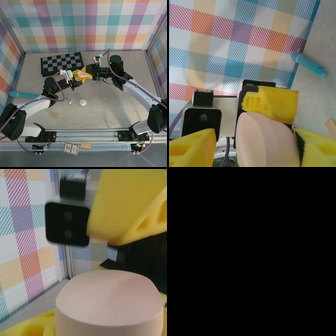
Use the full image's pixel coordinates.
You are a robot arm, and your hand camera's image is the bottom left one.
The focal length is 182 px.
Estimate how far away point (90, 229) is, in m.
0.068
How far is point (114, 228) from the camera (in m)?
0.065
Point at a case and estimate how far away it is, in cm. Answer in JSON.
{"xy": [109, 316], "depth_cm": 5.2}
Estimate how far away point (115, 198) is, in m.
0.068
